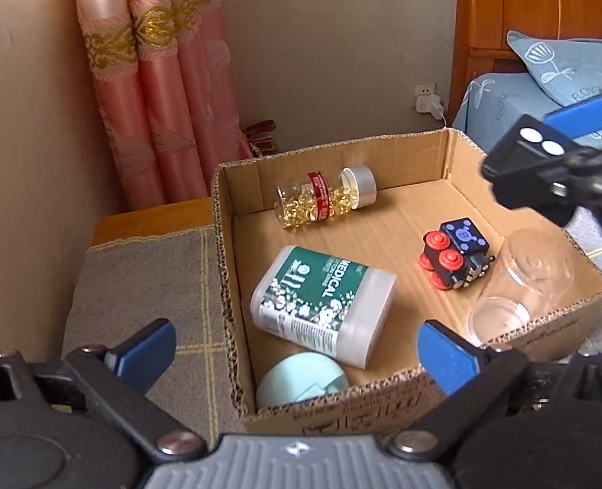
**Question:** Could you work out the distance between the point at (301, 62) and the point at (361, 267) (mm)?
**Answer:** about 1021 mm

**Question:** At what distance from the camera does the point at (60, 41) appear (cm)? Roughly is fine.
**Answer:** about 39 cm

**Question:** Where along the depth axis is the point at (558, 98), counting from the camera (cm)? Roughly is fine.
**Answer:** about 87 cm

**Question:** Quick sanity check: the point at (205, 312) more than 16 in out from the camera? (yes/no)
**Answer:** no

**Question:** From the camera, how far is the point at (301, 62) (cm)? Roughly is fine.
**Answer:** about 112 cm

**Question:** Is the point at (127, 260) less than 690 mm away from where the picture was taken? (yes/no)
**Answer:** yes

